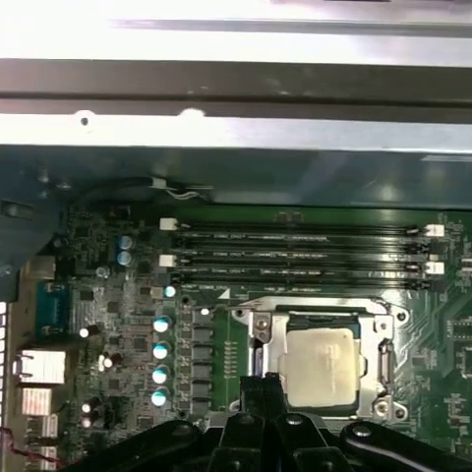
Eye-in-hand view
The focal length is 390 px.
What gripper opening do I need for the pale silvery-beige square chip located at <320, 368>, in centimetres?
4.5 cm
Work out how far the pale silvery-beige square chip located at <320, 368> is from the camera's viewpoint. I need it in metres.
0.218 m
